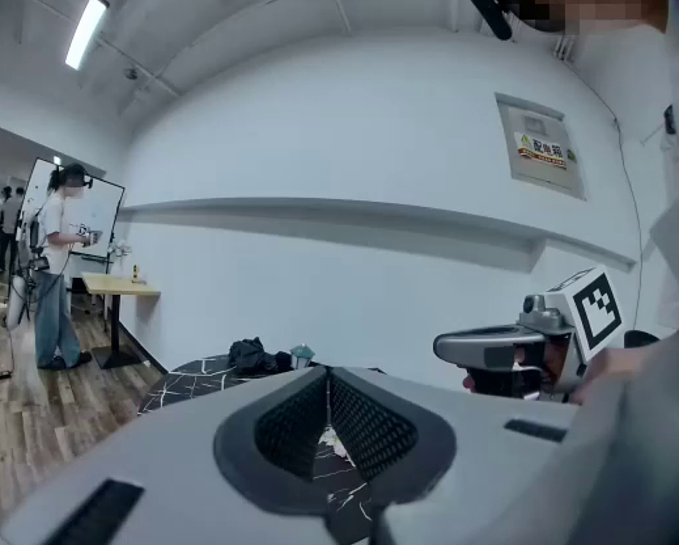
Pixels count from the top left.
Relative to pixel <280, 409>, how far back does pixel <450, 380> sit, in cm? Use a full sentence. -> With pixel <280, 409> set to zero depth, pixel <450, 380> sits at 71.2 centimetres.
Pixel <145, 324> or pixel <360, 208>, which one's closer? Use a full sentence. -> Of pixel <145, 324> and pixel <360, 208>, the one nearer the lens is pixel <360, 208>.
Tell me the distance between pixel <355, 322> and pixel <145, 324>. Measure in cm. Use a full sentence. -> The Euclidean distance from pixel <355, 322> to pixel <145, 324> measures 196.4 centimetres.
